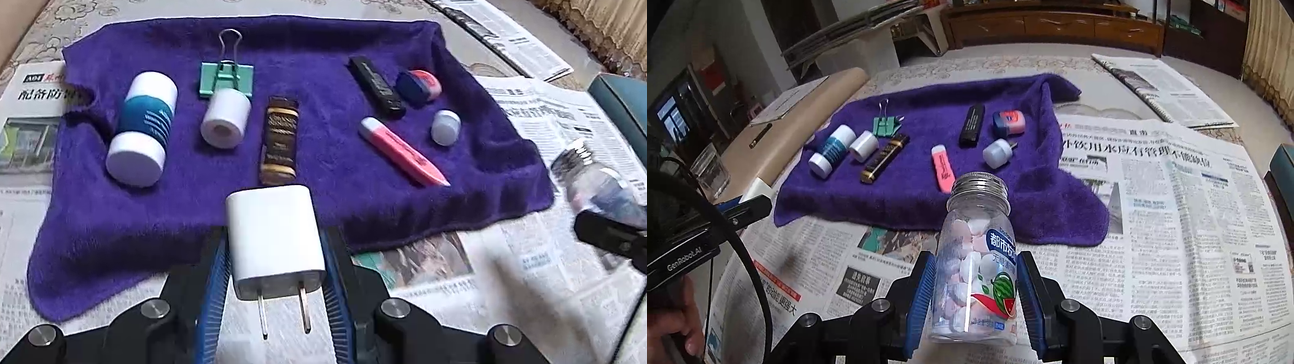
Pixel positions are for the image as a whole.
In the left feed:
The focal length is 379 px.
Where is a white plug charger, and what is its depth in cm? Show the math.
Position in the image: (274, 244)
Edge pixels: (231, 267), (323, 255)
Size in the image = sqrt((323 - 231)^2 + (267 - 255)^2) = 93 px
Physical size: about 2.5 cm
Distance from the camera = focal length * physical size / size in the image = 379 * 2.5 / 93 = 10.2 cm
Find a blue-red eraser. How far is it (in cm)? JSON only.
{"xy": [419, 86], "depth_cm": 31.1}
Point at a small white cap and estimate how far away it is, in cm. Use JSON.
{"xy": [444, 127], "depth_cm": 28.0}
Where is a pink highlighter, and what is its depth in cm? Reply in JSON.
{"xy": [401, 151], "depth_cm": 26.1}
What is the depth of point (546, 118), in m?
0.352
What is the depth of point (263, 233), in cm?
10.4
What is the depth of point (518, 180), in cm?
23.1
